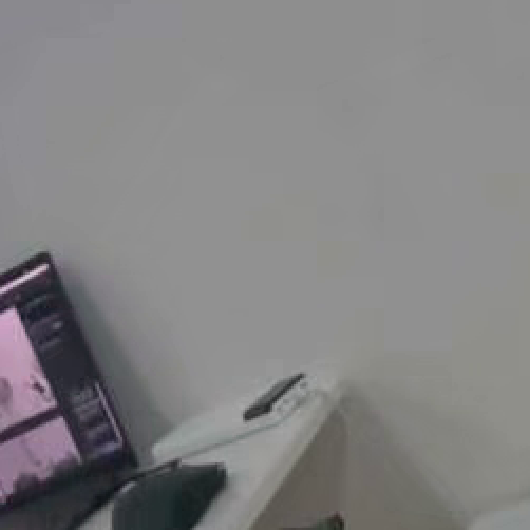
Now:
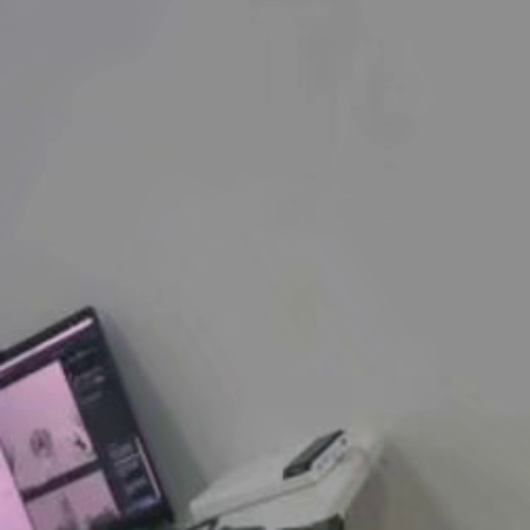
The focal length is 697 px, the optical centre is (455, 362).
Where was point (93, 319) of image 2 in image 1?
[49, 265]
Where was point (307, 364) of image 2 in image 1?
[266, 309]
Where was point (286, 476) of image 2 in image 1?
[246, 418]
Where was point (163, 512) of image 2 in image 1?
[126, 456]
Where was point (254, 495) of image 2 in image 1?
[215, 437]
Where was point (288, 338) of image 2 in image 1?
[247, 283]
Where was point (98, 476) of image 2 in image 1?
[59, 422]
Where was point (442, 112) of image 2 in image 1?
[397, 54]
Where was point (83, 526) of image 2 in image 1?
[46, 473]
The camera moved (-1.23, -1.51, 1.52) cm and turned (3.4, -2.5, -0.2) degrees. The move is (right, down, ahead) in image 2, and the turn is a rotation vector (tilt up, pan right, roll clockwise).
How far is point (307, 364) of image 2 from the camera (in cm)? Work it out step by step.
Same point in image 1: (266, 309)
Lens distortion: small
With the camera's turn undone = (266, 309) rotated by (-3.4, 2.5, 0.2) degrees = (299, 350)
Disparity in y = 350 - 364 = -14 px
Pixels from centre = 350 - 362 = -12 px
Depth = (focal length × move down - pixels from centre × move ahead) / disparity = (697 × (-1.51) - (-12) × 1.52) / (-14) = (-1052.47 - (-18.24)) / (-14) = -1034.23 / (-14) = 73.9 cm
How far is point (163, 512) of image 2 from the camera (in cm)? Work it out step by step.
Same point in image 1: (126, 456)
Lens distortion: small
With the camera's turn undone = (126, 456) rotated by (-3.4, 2.5, 0.2) degrees = (159, 495)
Disparity in y = 495 - 512 = -17 px
Pixels from centre = 495 - 362 = 133 px
Depth = (focal length × move down - pixels from centre × move ahead) / disparity = (697 × (-1.51) - 133 × 1.52) / (-17) = (-1052.47 - 202.16) / (-17) = -1254.63 / (-17) = 73.8 cm
